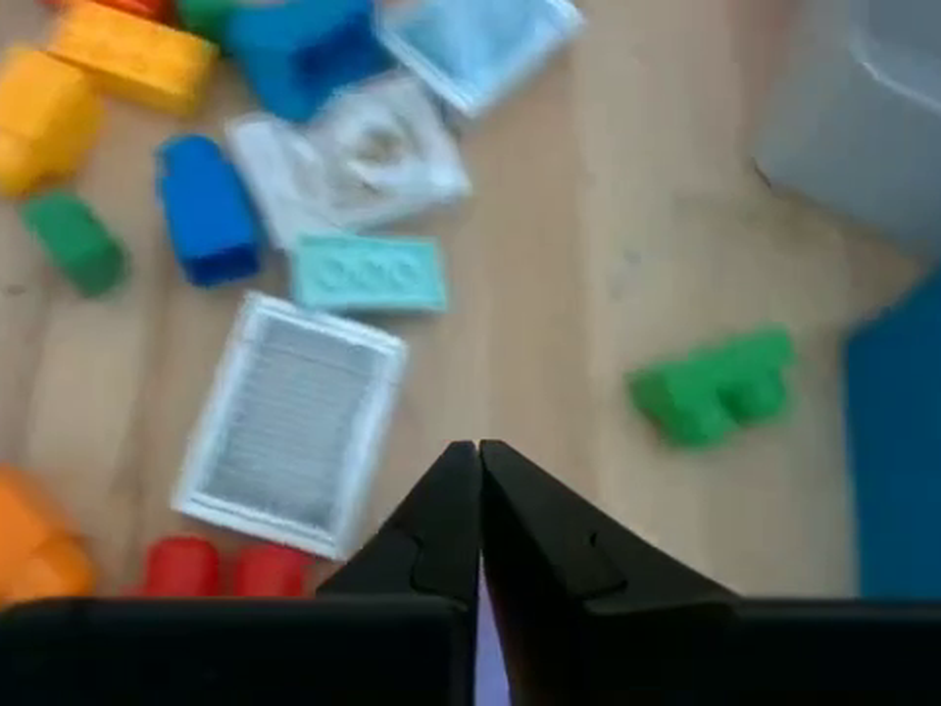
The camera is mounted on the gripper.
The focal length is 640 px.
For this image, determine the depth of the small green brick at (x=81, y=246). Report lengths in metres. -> 0.244 metres
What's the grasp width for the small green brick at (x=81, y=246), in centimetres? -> 2.3 centimetres
